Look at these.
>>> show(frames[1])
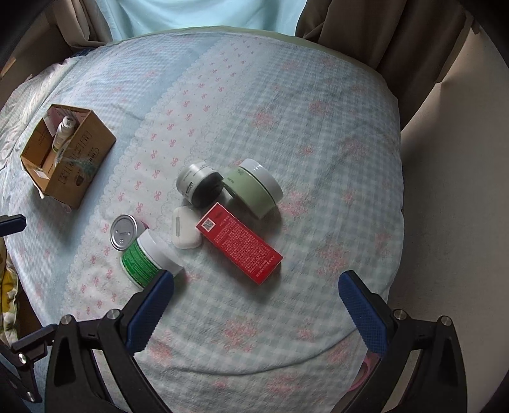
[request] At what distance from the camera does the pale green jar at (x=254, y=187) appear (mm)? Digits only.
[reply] 212
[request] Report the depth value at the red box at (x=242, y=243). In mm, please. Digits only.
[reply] 219
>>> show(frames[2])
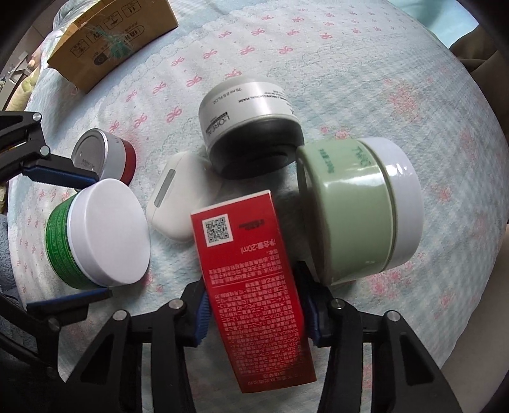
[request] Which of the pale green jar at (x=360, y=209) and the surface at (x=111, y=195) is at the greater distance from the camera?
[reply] surface at (x=111, y=195)
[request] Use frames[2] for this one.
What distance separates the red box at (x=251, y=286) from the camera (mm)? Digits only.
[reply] 83
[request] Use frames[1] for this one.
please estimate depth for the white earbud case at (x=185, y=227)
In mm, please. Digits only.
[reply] 247
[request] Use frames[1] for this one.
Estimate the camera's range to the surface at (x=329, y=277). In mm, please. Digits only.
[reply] 241
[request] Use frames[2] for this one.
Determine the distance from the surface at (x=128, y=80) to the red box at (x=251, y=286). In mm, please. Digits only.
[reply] 251
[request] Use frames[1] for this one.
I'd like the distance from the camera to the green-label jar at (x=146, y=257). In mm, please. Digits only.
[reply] 193
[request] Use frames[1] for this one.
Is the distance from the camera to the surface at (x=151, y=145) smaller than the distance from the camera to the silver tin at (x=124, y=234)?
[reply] Nope
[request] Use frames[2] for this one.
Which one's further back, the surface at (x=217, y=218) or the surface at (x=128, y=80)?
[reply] surface at (x=128, y=80)
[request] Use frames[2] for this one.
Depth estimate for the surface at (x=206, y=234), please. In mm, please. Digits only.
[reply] 90
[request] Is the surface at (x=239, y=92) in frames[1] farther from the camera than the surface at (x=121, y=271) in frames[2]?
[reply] Yep
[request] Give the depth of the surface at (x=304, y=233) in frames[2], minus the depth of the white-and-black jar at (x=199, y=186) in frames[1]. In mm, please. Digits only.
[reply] -109
